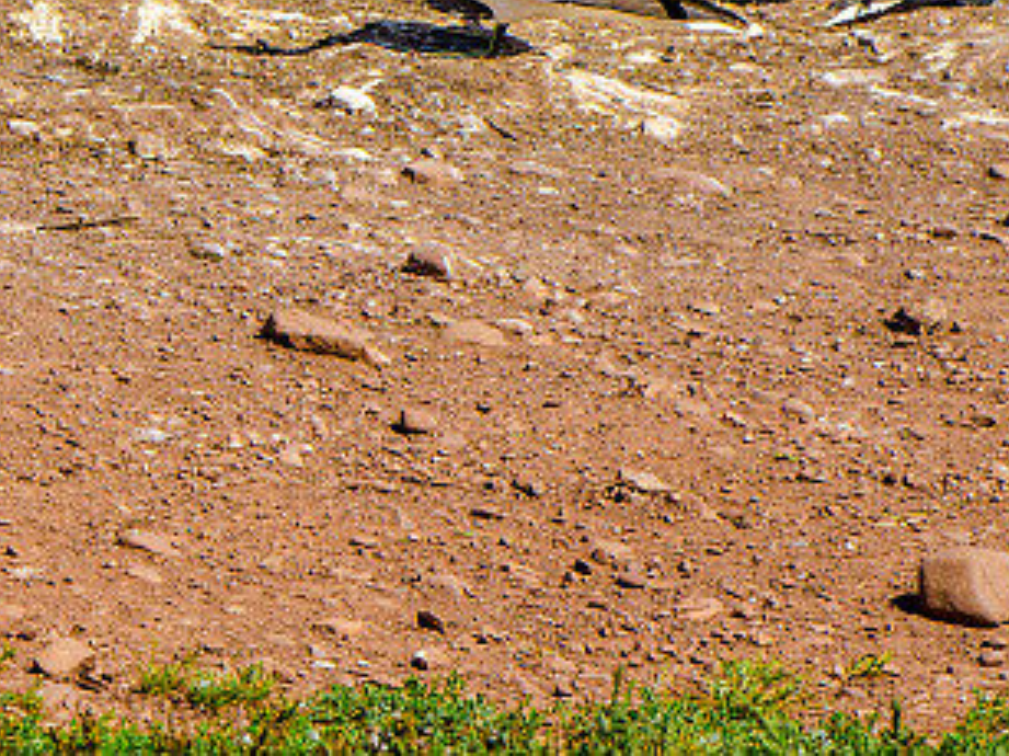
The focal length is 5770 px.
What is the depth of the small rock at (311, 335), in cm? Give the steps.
Edges: (261, 328), (375, 357)
Physical size: about 27.1 cm
Size in pixels = sqrt((375 - 261)^2 + (357 - 328)^2) = 118 px
Distance from the camera = focal length * physical size / size in pixels = 5770 * 27.1 / 118 = 1325.1 cm
